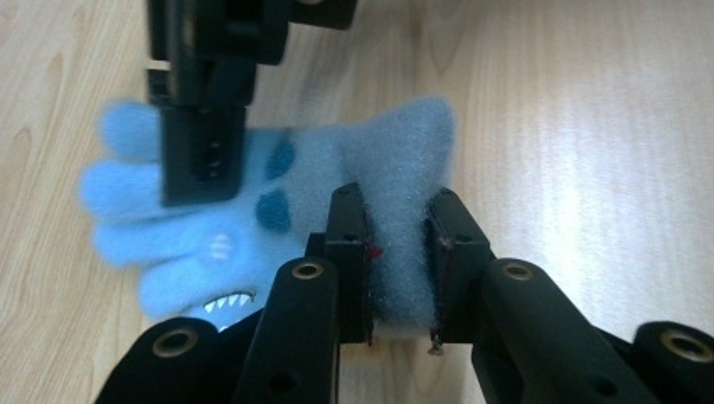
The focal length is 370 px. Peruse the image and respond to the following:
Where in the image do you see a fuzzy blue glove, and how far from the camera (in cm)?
(278, 219), 10.6 cm

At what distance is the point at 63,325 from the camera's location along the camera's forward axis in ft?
0.505

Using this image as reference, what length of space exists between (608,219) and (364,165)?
92 millimetres

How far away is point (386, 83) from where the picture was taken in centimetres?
16.3

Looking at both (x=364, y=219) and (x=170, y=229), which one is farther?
(x=170, y=229)

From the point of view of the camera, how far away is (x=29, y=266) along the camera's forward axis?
0.551ft

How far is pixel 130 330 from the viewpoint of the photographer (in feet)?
0.483

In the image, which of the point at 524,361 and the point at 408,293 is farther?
the point at 408,293

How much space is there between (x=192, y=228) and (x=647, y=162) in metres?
0.158

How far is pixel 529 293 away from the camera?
6.5cm

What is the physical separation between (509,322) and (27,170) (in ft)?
0.779

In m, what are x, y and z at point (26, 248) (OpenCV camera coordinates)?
(-0.157, 0.022, 0.172)

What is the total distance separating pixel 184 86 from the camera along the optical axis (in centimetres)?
8.8

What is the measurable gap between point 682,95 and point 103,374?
248 mm

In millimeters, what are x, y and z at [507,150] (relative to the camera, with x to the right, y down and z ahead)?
(59, -20, 142)

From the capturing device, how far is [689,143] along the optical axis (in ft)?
0.428

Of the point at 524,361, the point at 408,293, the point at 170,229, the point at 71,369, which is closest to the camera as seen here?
the point at 524,361

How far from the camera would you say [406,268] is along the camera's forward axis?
0.275 feet

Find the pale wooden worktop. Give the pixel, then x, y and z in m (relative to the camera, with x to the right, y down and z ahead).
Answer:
(590, 127), at (0.089, -0.029, 0.139)
